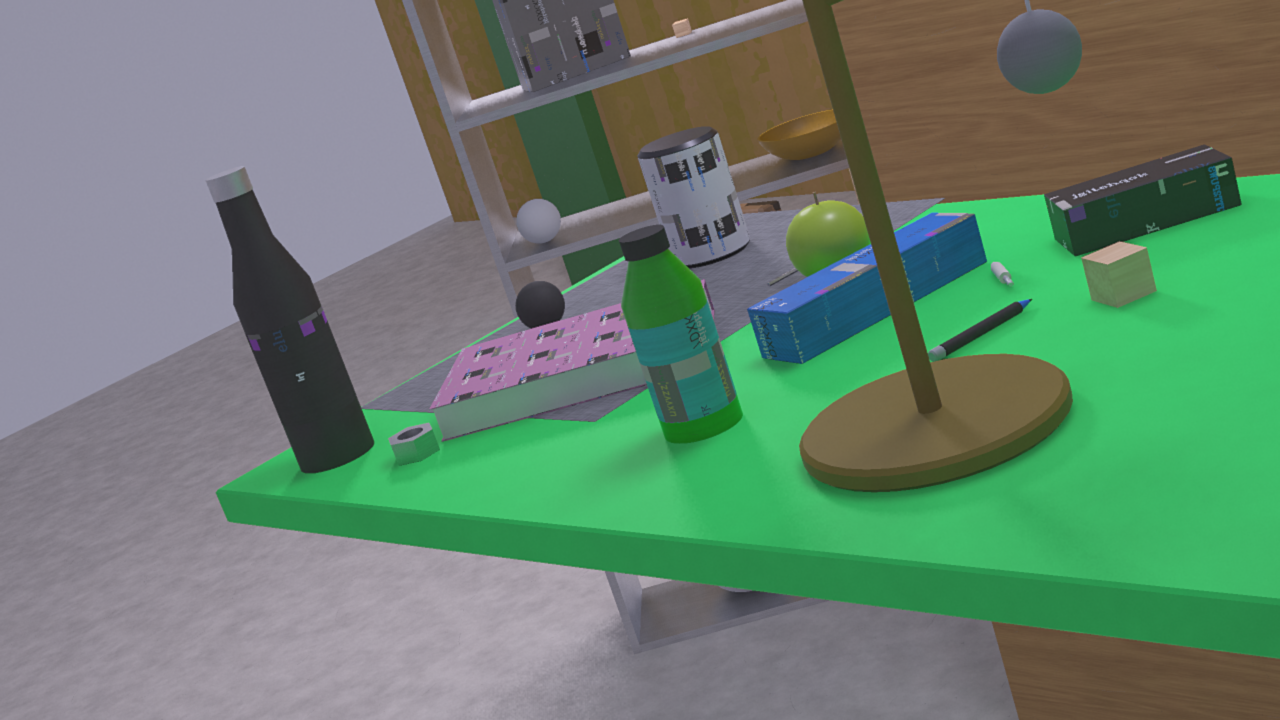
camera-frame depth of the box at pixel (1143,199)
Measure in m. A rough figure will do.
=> 1.1 m
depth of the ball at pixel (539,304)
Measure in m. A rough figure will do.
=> 1.4 m
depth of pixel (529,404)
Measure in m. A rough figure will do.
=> 1.2 m
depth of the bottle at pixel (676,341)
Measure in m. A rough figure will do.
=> 1.0 m
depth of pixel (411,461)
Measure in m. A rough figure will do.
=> 1.2 m
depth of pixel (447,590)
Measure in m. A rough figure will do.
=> 3.1 m
